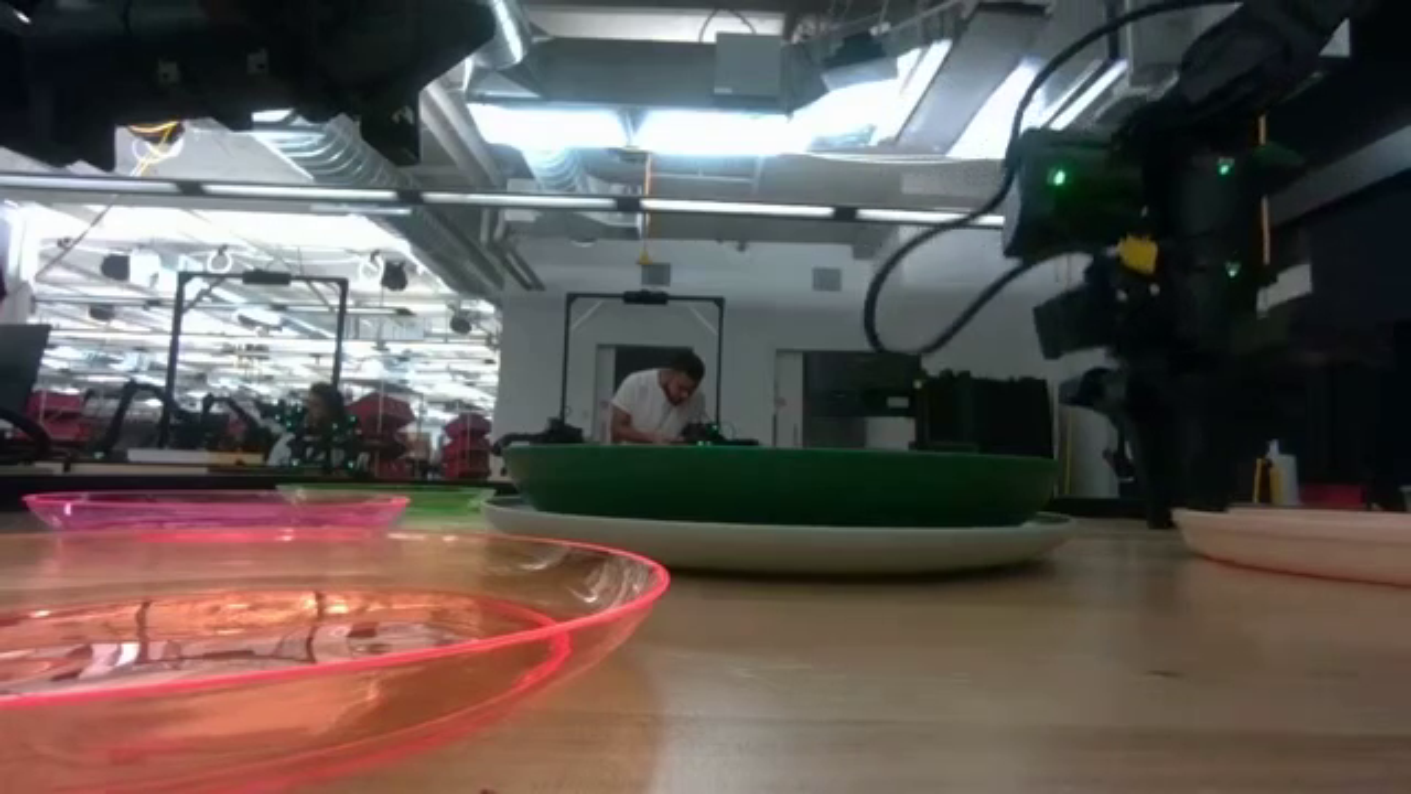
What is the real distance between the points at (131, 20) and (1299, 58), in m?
0.578
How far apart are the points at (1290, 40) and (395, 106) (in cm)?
47.4
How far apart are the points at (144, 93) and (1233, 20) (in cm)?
55.6
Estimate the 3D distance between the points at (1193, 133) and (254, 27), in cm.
47.6
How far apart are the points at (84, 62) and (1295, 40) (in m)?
0.601
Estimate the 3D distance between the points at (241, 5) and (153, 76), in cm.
9.6
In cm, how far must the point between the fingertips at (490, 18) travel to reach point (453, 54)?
2.5
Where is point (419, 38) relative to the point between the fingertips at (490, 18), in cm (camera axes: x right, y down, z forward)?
-2.9, 1.6, -1.3
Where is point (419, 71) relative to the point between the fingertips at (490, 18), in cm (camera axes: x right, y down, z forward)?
-3.6, 2.3, 0.5
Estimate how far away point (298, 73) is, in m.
0.352
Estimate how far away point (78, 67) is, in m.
0.326
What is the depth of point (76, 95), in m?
0.334
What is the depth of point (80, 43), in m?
0.323
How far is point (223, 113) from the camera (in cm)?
35.3
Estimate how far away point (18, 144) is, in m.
0.363
